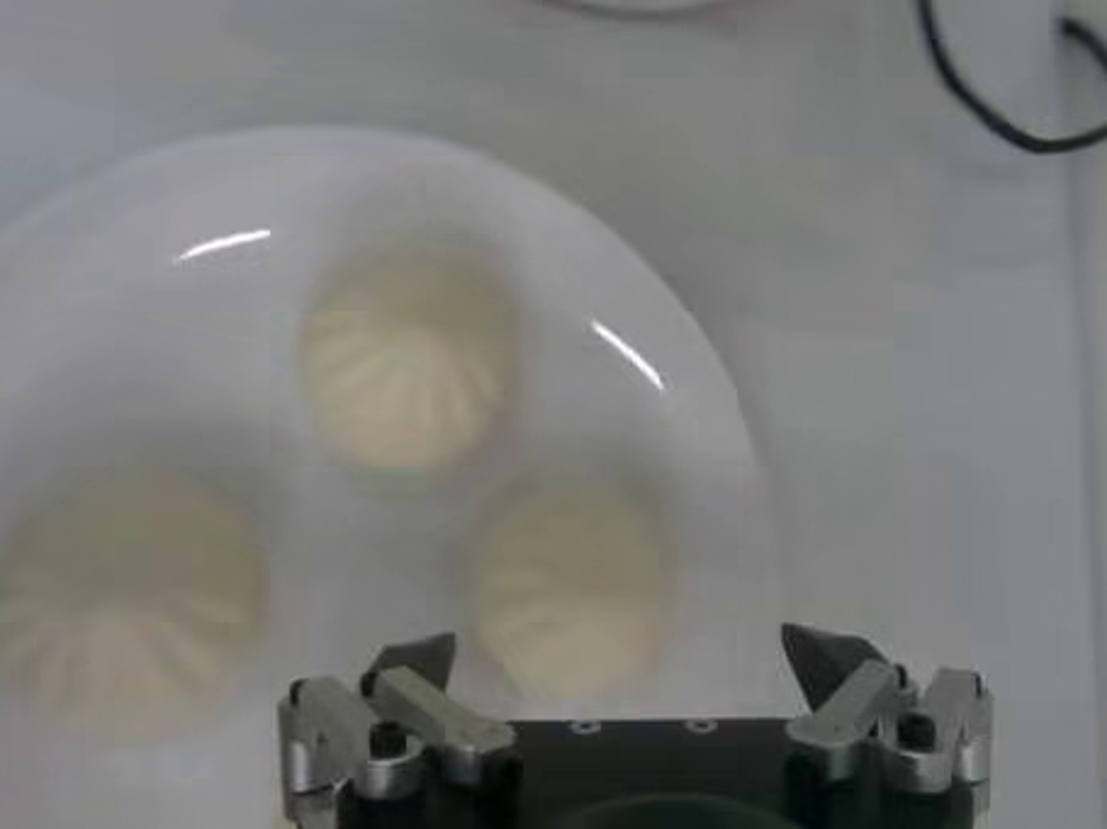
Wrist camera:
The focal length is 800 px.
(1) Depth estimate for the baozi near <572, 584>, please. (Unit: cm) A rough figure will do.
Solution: 33 cm.
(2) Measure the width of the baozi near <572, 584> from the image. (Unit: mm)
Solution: 85 mm.
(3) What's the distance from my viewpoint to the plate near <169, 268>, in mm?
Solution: 281 mm.
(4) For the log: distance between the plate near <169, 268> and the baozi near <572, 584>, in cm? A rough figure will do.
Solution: 19 cm.
